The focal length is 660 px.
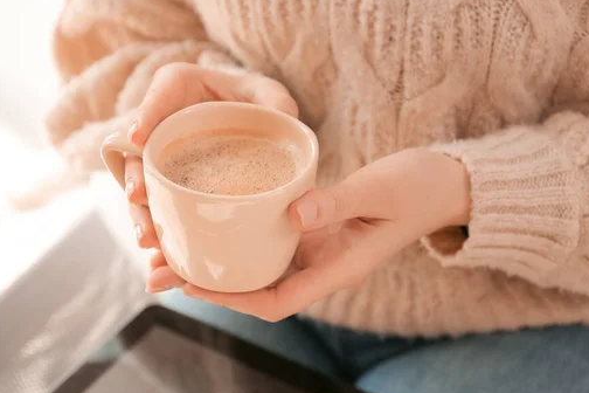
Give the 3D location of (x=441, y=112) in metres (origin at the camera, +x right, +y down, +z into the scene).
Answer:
(0.14, -0.08, 0.64)

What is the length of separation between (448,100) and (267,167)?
0.26 meters

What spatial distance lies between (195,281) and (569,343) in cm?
45

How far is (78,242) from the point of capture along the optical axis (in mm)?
892

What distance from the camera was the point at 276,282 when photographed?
541 millimetres

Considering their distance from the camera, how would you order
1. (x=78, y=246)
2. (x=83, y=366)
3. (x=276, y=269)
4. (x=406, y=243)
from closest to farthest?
(x=276, y=269) < (x=406, y=243) < (x=83, y=366) < (x=78, y=246)

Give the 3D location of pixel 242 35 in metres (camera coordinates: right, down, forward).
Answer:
(-0.05, -0.16, 0.67)

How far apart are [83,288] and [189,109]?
486 mm

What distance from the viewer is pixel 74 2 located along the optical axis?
2.46ft

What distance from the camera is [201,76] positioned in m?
0.57

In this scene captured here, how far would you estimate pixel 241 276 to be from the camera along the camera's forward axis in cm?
46

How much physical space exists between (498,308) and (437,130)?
21cm

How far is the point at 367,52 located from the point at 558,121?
0.63 feet

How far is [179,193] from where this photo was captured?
0.40m

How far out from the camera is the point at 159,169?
44 centimetres

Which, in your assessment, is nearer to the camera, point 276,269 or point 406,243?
point 276,269

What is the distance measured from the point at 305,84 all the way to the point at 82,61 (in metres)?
0.31

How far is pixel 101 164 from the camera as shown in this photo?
0.72 m

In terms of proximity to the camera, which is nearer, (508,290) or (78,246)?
(508,290)

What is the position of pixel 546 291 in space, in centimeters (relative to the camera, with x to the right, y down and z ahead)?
(27, 10, 72)

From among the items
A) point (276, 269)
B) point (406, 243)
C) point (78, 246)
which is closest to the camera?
point (276, 269)

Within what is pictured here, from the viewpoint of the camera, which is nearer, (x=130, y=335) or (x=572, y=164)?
(x=572, y=164)

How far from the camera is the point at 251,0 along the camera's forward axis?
631mm
